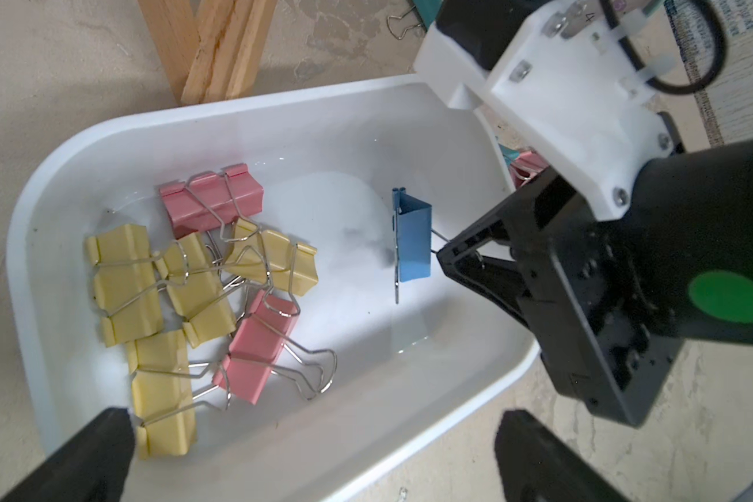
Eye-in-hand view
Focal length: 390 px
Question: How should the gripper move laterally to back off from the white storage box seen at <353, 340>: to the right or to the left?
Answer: left

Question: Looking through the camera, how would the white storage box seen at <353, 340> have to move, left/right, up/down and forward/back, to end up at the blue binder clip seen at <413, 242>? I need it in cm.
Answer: 4.0 right, then 5.5 up, then 1.2 forward

